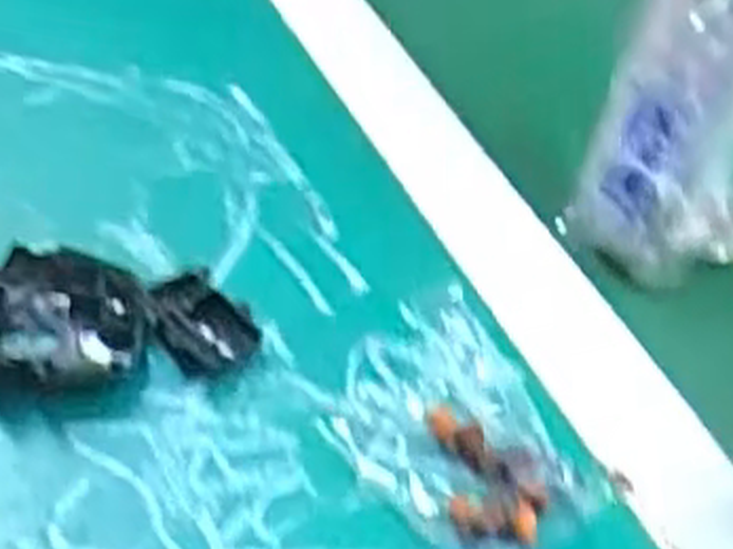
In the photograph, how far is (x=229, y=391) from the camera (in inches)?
15.64

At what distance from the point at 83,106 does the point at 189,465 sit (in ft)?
0.590

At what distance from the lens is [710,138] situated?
1.448ft

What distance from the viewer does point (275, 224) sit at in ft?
1.501

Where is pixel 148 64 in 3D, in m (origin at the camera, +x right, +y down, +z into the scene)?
(-0.089, -0.086, 0.534)

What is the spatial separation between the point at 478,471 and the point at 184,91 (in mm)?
206

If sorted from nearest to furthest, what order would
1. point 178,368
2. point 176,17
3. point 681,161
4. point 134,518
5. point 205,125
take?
point 134,518, point 178,368, point 681,161, point 205,125, point 176,17

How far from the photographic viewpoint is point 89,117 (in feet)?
1.623

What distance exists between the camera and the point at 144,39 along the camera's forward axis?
0.536 metres

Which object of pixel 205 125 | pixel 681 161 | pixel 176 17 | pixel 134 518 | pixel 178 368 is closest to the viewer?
pixel 134 518

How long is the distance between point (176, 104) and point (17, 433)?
17.0cm

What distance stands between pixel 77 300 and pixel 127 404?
4.1 cm

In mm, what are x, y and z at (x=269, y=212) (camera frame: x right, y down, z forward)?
(-35, -22, 462)

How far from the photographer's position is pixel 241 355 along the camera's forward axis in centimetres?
40.4

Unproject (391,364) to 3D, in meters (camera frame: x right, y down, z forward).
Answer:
(0.008, 0.029, 0.413)

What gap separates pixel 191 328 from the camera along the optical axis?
40.7 centimetres

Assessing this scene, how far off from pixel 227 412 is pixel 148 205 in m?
0.098

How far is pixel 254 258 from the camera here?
447 millimetres

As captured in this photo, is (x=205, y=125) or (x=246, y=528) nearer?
(x=246, y=528)

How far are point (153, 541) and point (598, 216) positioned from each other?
0.687ft

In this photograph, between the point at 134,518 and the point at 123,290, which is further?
the point at 123,290

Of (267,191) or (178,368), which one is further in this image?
(267,191)

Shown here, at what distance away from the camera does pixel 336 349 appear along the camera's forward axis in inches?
16.42
